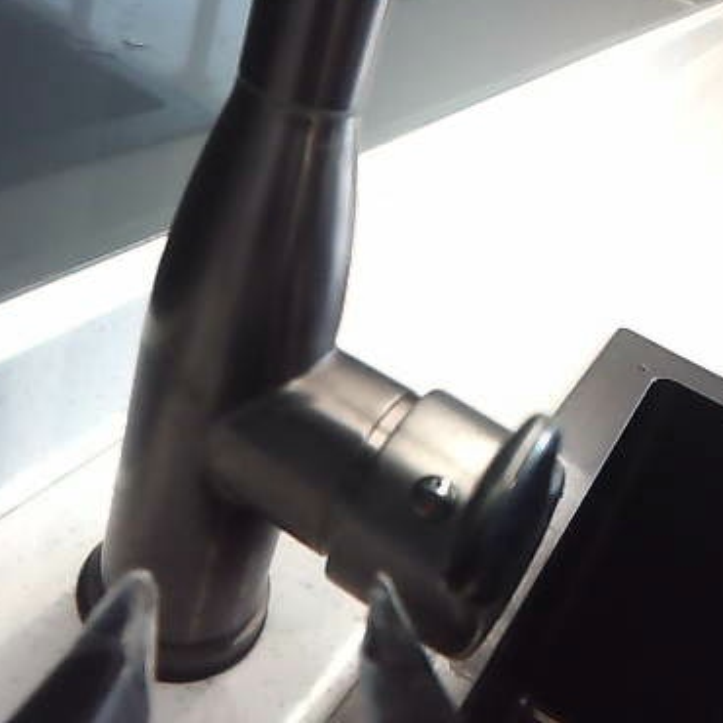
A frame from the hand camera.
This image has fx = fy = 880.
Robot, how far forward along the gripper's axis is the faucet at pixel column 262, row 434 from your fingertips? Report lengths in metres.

Approx. 0.071 m

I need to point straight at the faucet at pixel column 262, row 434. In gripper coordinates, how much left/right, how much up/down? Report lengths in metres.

0.008 m left, then 0.036 m down

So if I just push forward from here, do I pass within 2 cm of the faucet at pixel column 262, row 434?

Nope

